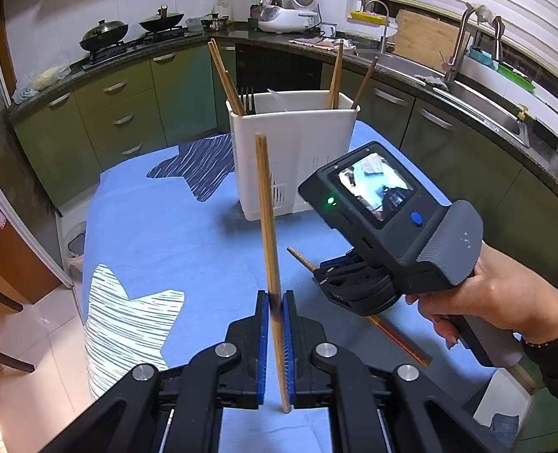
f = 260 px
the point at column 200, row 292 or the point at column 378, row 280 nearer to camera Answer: Should be the point at column 378, row 280.
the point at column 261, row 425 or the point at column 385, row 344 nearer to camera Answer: Should be the point at column 261, row 425.
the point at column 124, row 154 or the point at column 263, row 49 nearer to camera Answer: Should be the point at column 263, row 49.
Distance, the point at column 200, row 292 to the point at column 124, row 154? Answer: Around 156.5 centimetres, point to point.
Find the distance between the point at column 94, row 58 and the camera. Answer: It's roughly 103.5 centimetres from the lens.
